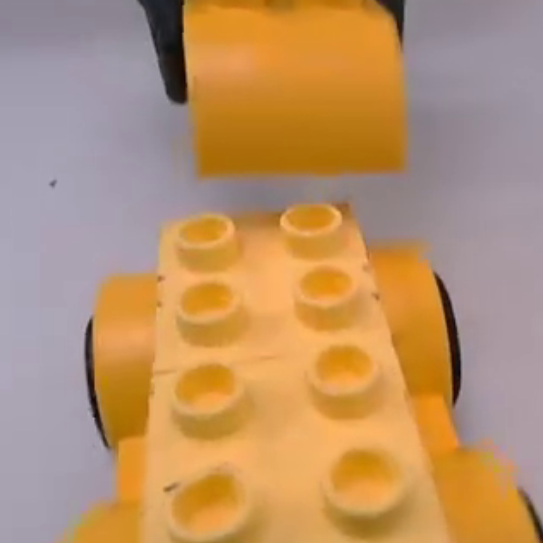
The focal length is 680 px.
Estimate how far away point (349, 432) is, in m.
0.079
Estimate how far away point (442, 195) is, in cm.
18.8
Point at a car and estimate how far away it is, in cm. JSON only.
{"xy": [274, 399], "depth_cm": 8.2}
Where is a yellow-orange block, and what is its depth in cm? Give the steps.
Position in the image: (298, 97)
Endpoints: (186, 64), (401, 60)
Size in pixels = √((401 - 186)² + (64 - 60)²) = 215 px
Real size ≈ 3.2 cm
Distance from the camera = focal length × real size / size in pixels = 680 × 3.2 / 215 = 10.1 cm
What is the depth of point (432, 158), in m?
0.202
